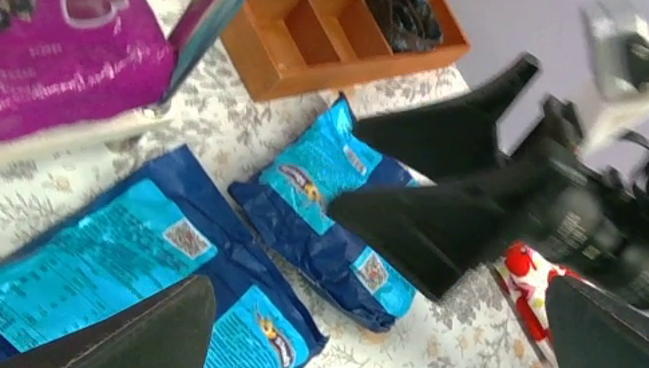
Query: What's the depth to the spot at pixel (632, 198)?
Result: Around 12.0 inches.
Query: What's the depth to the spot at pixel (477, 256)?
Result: Around 11.0 inches.
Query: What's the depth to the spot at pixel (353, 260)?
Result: Around 19.3 inches.
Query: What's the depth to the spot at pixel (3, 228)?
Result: Around 15.5 inches.
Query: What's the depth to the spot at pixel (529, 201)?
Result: Around 10.0 inches.
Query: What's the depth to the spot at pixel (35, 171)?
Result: Around 16.6 inches.
